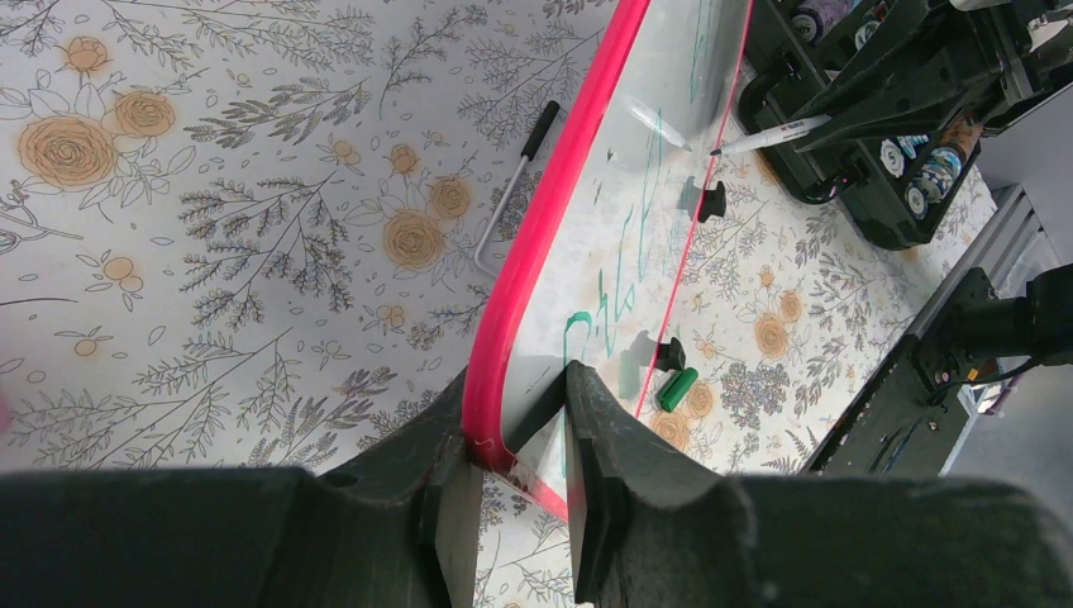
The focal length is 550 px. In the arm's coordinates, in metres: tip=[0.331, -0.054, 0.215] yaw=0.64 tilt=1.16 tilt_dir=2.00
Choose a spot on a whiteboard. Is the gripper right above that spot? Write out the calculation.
Whiteboard: pixel (594, 307)
Going straight down, the gripper lands at: (531, 378)
Error right in the image ≈ 0.016 m
Error up in the image ≈ 0.020 m
Image right, in the arm's axes = (cos(yaw), sin(yaw)) = (cos(0.64), sin(0.64)) = (0.802, 0.597)
Image up, in the arm's axes = (-sin(yaw), cos(yaw)) = (-0.597, 0.802)
Move = error right · image right + error up · image up = 0.016 · (0.802, 0.597) + 0.020 · (-0.597, 0.802) = (0.001, 0.026) m
Goal = tip + move = (0.331, -0.054) + (0.001, 0.026) = (0.332, -0.028) m
Length of the move = √(0.001² + 0.026²) = 0.026 m
Lined up (within 0.02 m)? 0.026 ≥ 0.02, so no
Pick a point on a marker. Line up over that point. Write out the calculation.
Marker: pixel (795, 129)
Going straight down, the gripper lands at: (531, 378)
Error right in the image ≈ 0.211 m
Error up in the image ≈ 0.171 m
Image right, in the arm's axes = (cos(yaw), sin(yaw)) = (cos(0.64), sin(0.64)) = (0.802, 0.597)
Image up, in the arm's axes = (-sin(yaw), cos(yaw)) = (-0.597, 0.802)
Move = error right · image right + error up · image up = 0.211 · (0.802, 0.597) + 0.171 · (-0.597, 0.802) = (0.067, 0.263) m
Goal = tip + move = (0.331, -0.054) + (0.067, 0.263) = (0.398, 0.209) m
Length of the move = √(0.067² + 0.263²) = 0.271 m
Lined up before moving (within 0.02 m)? 0.271 ≥ 0.02, so no
